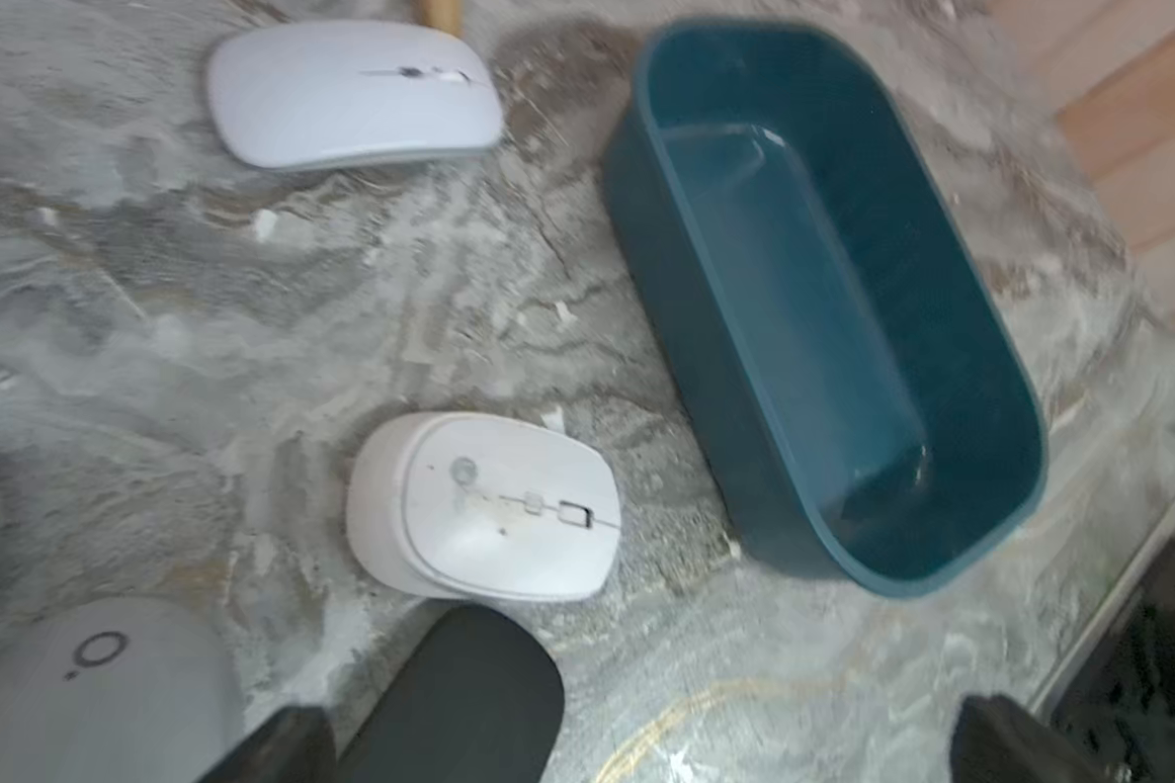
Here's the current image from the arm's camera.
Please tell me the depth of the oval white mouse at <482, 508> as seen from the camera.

About 22.5 cm.

